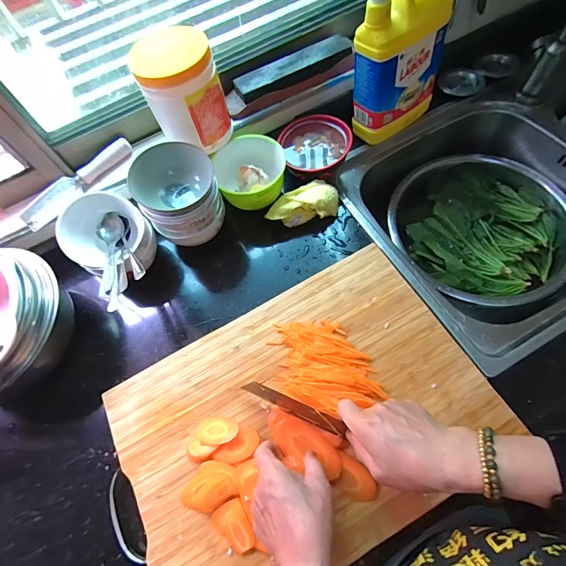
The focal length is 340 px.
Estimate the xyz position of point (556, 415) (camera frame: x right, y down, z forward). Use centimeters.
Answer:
(33.2, 16.1, 40.9)

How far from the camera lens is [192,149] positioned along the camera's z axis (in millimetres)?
474

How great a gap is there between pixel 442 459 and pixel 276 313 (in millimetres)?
267

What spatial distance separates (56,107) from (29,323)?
0.799m

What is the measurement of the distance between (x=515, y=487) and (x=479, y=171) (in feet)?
2.133

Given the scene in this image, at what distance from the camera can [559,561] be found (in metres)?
0.216

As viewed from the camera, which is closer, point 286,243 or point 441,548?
point 441,548

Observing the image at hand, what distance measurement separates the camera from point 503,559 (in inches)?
9.70

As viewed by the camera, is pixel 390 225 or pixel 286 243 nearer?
pixel 286 243

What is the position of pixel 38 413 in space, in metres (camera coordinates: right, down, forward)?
(-0.353, 0.188, 0.488)

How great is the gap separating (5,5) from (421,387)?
3.810ft

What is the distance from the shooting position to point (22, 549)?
405 millimetres

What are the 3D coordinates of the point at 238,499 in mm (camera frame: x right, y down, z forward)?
(-49, 242, 378)

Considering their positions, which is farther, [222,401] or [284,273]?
[284,273]

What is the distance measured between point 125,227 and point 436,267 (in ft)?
1.735

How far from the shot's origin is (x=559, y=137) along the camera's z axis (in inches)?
24.07

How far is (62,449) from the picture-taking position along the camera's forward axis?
45.6 cm

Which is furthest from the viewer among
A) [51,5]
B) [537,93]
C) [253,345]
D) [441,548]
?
[51,5]

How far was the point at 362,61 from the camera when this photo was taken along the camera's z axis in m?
0.514

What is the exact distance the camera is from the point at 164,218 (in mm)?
467

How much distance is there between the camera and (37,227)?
51.2 cm

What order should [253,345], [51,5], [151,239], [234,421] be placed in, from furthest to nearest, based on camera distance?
[51,5], [151,239], [253,345], [234,421]

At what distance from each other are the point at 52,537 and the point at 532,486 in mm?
514
